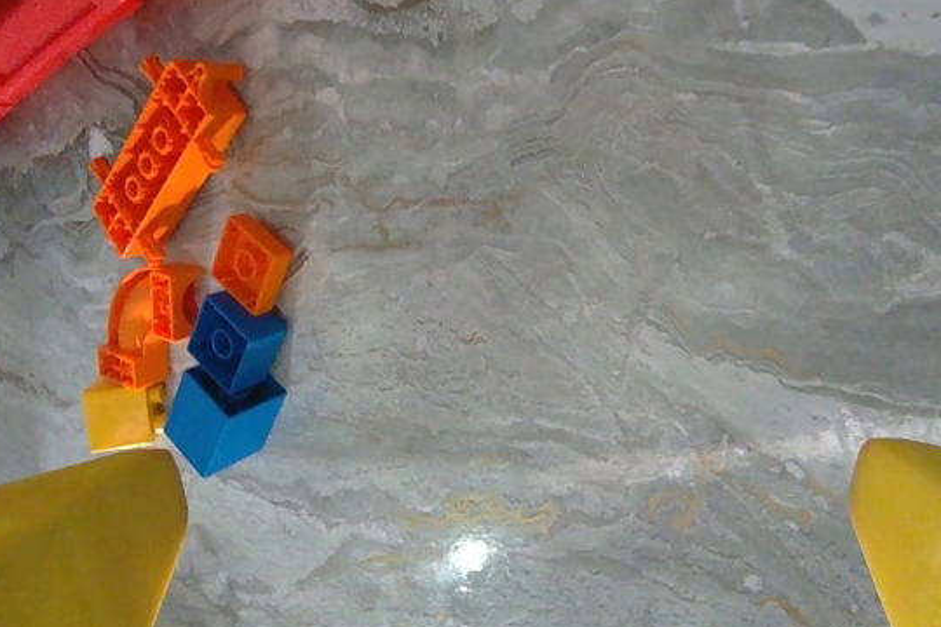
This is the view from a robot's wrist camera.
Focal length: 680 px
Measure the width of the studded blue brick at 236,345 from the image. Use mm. roughly 37 mm
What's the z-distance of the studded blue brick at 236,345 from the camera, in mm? roughly 286 mm
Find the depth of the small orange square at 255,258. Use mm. roughly 286 mm
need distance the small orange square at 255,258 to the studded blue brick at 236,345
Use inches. roughly 1.5 in
